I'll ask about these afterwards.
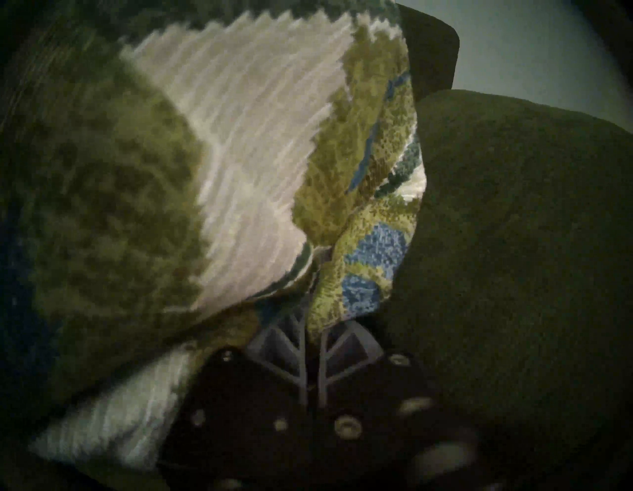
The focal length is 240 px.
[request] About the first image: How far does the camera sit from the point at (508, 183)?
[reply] 5.0 inches
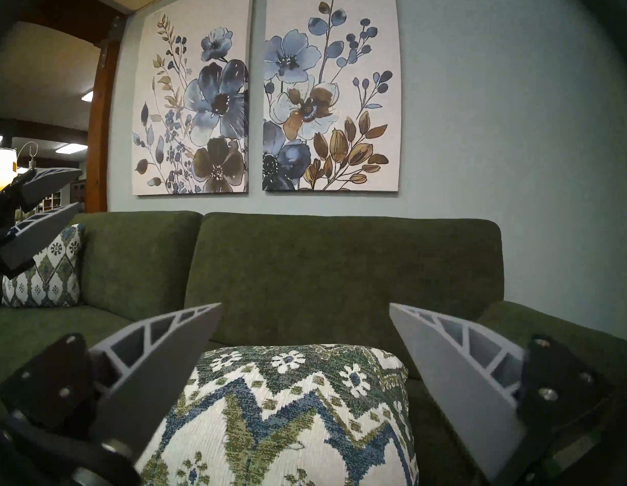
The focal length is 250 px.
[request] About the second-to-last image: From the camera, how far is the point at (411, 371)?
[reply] 3.0 inches
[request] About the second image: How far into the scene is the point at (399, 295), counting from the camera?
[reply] 25.5 inches
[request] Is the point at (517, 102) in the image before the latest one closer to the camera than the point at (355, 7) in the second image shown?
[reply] yep
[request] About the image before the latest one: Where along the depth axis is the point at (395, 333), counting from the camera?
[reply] 5.6 inches
